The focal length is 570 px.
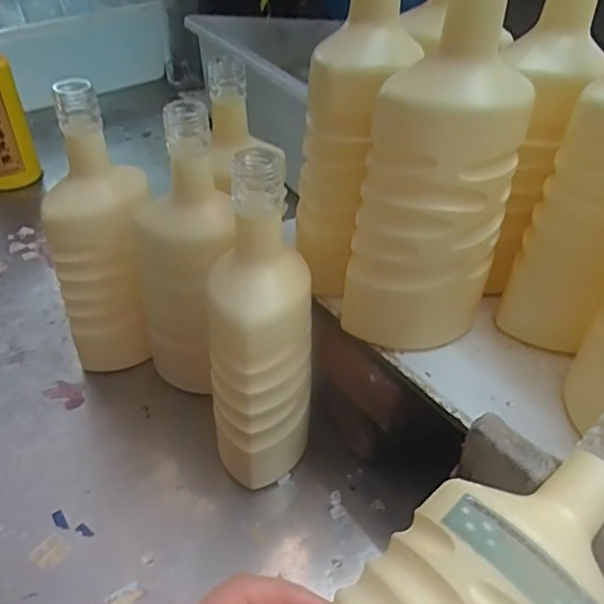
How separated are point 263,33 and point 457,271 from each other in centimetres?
65.1

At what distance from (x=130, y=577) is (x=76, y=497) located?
0.271ft

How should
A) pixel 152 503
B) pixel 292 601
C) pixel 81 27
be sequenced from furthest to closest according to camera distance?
pixel 81 27, pixel 152 503, pixel 292 601

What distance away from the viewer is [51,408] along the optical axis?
510 mm

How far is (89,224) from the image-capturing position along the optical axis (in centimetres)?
44.8

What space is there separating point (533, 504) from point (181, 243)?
0.310m

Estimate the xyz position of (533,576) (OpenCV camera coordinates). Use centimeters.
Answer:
(9.8, 11.6, 23.9)

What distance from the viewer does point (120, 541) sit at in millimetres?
416

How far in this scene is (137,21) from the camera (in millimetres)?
961

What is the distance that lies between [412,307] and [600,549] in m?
0.170

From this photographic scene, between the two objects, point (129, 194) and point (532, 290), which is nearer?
point (532, 290)

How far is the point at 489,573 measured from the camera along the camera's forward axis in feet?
0.792

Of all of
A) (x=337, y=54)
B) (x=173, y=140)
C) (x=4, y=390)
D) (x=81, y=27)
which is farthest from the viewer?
(x=81, y=27)

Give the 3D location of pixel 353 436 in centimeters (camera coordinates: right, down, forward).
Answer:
(4.2, 11.2, 47.0)

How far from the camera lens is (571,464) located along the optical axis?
0.286 m

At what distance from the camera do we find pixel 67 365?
1.809 ft

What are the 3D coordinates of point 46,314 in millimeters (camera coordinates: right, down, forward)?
(-270, 13, 598)

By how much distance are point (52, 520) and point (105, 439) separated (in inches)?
3.09

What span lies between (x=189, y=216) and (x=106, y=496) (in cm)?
22.9

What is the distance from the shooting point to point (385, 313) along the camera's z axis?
387mm

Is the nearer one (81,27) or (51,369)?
(51,369)

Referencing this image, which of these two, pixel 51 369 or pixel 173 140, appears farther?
pixel 51 369

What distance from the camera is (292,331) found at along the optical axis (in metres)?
0.378
